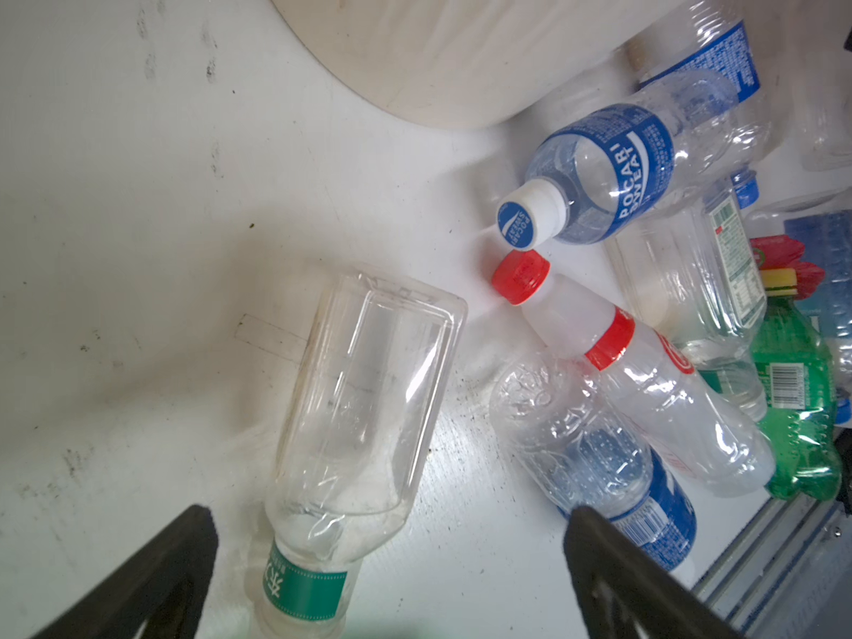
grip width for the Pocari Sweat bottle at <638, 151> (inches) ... 2.2
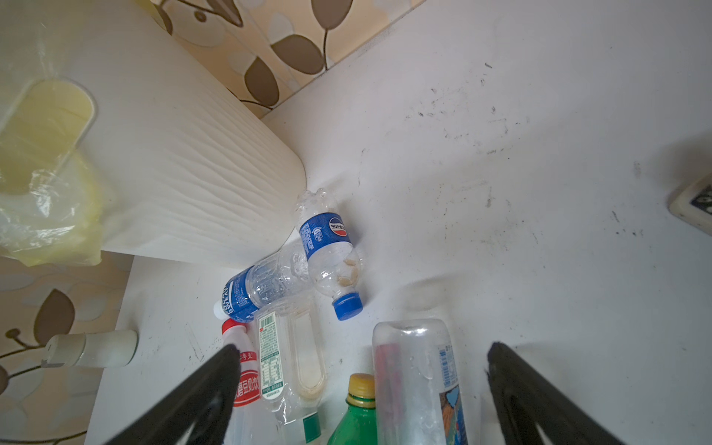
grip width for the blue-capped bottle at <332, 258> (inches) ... 2.1
